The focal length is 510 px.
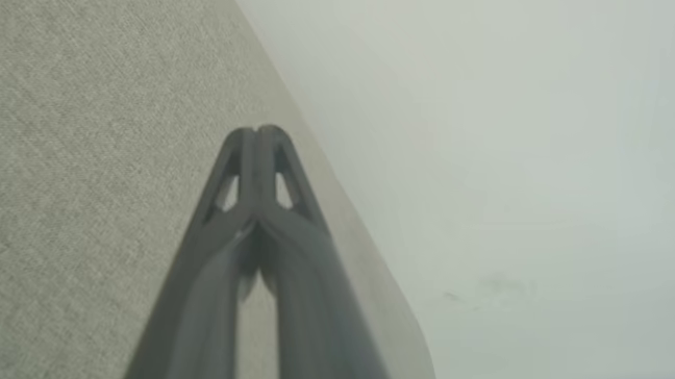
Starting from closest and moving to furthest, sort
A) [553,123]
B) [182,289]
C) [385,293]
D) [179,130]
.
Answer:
[182,289] < [179,130] < [385,293] < [553,123]

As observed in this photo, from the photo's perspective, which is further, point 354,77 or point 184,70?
point 354,77

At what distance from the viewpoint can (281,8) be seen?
60.8 centimetres

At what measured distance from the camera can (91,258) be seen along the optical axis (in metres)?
0.20

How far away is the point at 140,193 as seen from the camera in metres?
0.23

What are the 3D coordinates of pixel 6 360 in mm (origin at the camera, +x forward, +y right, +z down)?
(161, -105, 55)

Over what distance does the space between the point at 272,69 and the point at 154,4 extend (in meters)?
0.17

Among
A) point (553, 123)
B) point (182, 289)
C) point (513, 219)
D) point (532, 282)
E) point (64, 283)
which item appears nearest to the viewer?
point (182, 289)

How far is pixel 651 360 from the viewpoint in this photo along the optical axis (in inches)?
46.78

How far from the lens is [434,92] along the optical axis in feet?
2.29

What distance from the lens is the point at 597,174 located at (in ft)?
2.65

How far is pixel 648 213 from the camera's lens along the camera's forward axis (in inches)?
34.05

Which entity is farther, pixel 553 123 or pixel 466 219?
pixel 466 219

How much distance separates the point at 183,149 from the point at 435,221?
0.66m

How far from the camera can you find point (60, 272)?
0.18 metres

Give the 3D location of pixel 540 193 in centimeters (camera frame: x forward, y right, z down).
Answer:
(83.4, 31.0, 0.2)

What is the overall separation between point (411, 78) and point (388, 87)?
0.03 metres

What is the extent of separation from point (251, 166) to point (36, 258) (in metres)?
0.13

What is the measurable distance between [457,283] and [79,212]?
2.911 feet

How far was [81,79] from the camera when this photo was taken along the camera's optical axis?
209 millimetres

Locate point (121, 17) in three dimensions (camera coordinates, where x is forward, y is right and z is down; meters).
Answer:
(0.244, -0.111, -0.088)

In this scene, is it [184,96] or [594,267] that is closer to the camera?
[184,96]

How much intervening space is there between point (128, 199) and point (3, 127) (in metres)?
0.07
